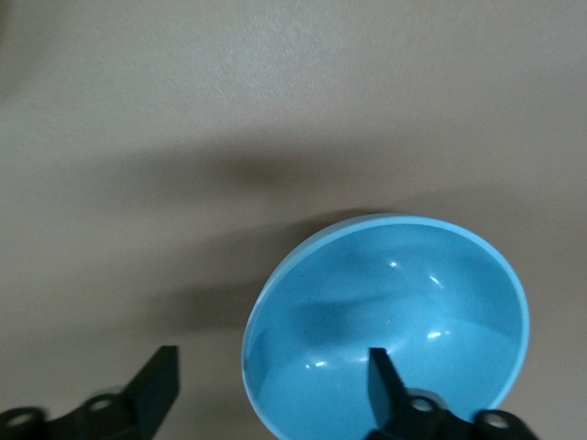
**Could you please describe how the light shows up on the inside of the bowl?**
It shows up as several small, bright reflections on the glossy interior.

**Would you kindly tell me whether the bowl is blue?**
Yes, the bowl is blue.

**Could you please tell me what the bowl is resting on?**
A plain greyish surface

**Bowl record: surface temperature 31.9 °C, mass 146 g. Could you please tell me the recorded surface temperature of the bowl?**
31.9 °C

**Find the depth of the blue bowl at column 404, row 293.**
0.197 metres or so.

